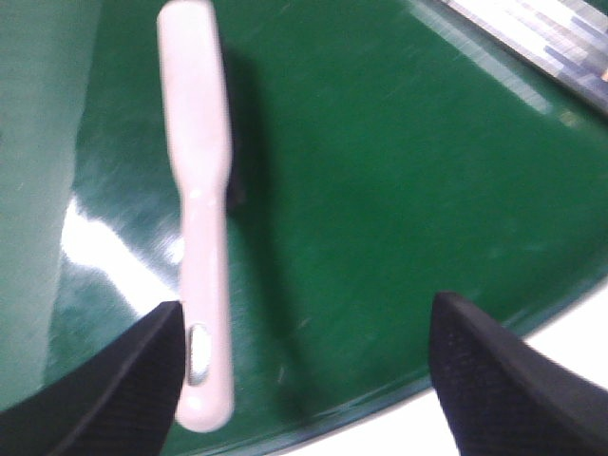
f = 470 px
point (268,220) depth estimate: 31.8cm
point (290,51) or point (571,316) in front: Point (571,316)
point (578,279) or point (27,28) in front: Point (578,279)
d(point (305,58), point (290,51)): 1.4cm
